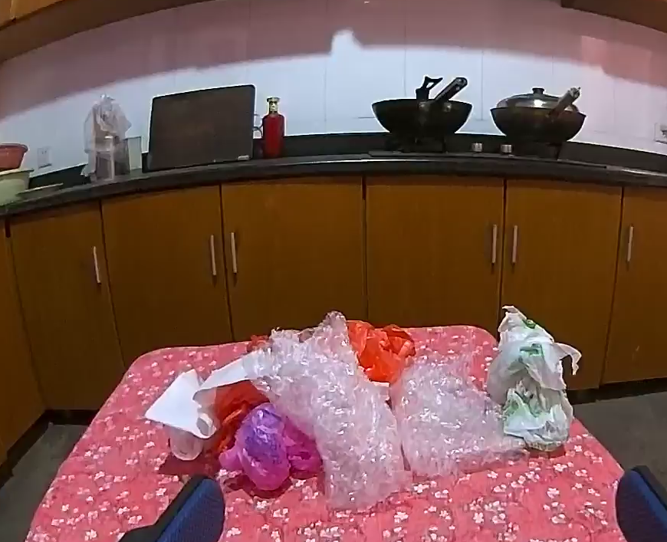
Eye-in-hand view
**Question:** Tell me if the spot at pixel <236, 39> is beyond 300 cm from the camera. Write 1 for yes and 0 for no.
**Answer:** 0

**Question:** What's the distance to the spot at pixel <535, 505> from the camera position? No need to be exact.
**Answer:** ~31 cm

**Question:** What's the distance from my viewpoint to the spot at pixel <188, 463>? No need to be exact.
**Answer:** ~41 cm

**Question:** Range to the spot at pixel <300, 202>? No need to be exact.
**Answer:** ~122 cm

**Question:** How much distance separates the camera from the spot at pixel <255, 222>? No need to be exact.
**Answer:** ~124 cm

